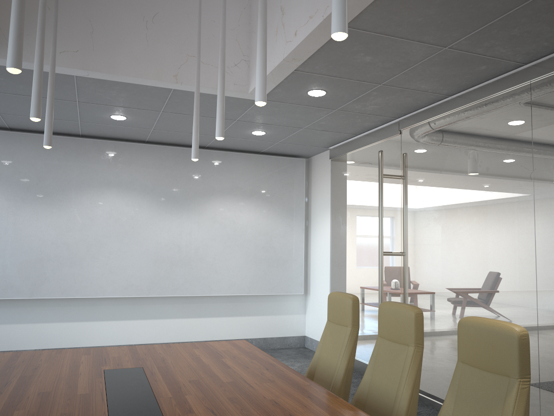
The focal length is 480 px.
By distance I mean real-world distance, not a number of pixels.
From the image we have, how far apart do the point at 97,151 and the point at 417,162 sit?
4874 mm

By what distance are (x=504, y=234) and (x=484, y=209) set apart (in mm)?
358

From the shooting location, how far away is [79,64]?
4.75 metres

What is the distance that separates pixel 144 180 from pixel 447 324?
5.05m

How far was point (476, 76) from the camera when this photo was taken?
4.77 meters

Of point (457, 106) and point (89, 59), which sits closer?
point (89, 59)

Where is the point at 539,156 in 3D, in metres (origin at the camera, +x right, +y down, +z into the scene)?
(2.36, -0.46, 4.32)

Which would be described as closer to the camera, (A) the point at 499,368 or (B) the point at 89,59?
(A) the point at 499,368

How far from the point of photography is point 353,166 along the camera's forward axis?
7425 millimetres

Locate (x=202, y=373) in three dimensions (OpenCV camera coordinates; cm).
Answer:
(-51, 114, 330)

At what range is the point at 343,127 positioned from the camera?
6.78 metres

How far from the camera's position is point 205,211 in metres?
8.13

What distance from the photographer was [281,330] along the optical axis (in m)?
8.67

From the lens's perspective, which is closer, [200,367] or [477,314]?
[200,367]

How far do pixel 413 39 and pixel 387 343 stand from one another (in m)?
2.44

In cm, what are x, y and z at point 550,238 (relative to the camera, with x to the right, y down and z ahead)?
(238, 26, 417)

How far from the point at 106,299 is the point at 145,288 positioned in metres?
0.63

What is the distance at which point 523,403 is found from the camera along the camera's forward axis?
7.50 ft

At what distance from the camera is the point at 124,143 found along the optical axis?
7734 mm

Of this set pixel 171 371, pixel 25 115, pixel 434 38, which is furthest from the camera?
pixel 25 115

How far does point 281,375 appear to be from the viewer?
328 centimetres

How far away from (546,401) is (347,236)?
3788 millimetres

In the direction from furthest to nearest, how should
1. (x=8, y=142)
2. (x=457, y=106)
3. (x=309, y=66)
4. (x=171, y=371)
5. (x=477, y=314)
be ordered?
(x=8, y=142) > (x=457, y=106) > (x=477, y=314) > (x=309, y=66) > (x=171, y=371)
